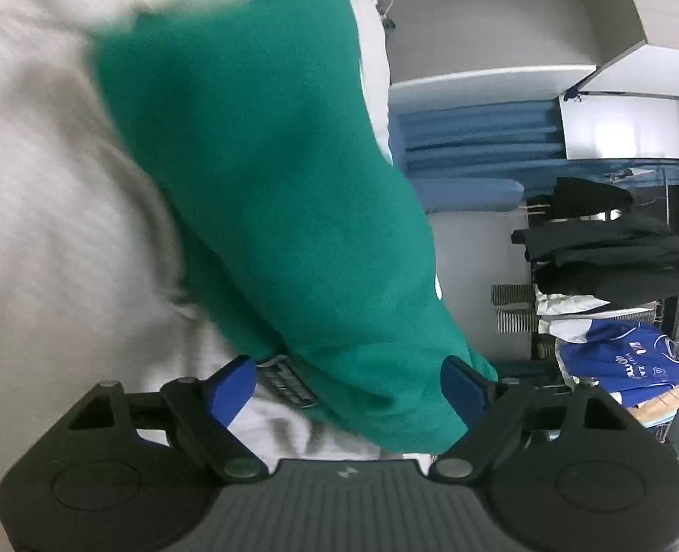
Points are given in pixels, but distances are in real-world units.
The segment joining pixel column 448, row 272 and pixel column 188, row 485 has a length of 2203 millimetres.
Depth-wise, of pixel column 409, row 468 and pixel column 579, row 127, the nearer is pixel column 409, row 468.
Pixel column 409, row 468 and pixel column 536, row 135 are 2039 millimetres apart.
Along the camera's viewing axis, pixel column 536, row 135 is 1613 millimetres out.
